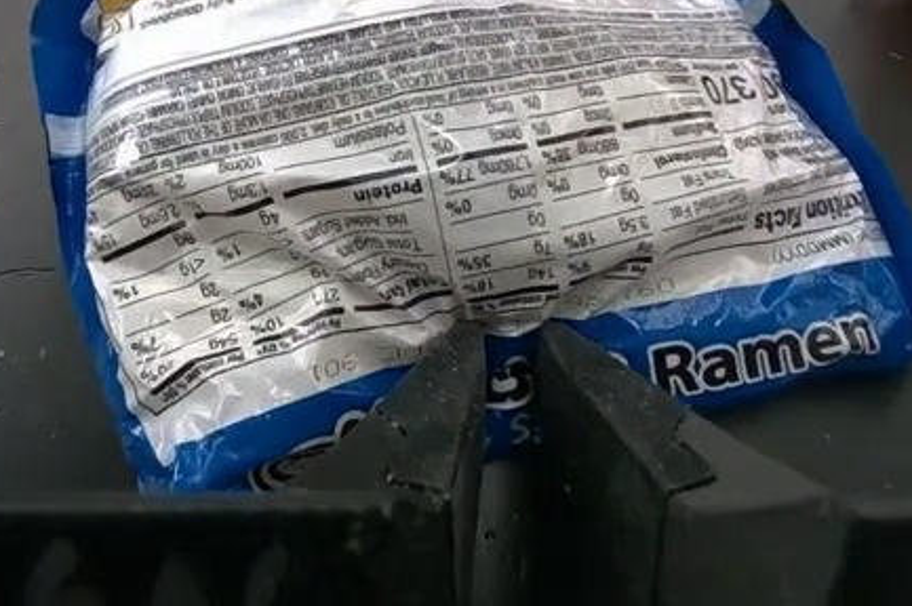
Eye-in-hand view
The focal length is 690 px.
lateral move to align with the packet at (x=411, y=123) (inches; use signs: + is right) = -0.6
